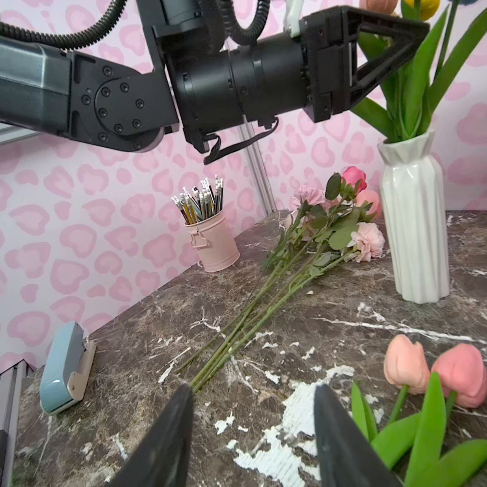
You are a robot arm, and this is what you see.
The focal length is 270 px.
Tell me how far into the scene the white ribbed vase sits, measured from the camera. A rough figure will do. Depth: 290 mm.
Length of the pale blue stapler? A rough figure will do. Roughly 140 mm.
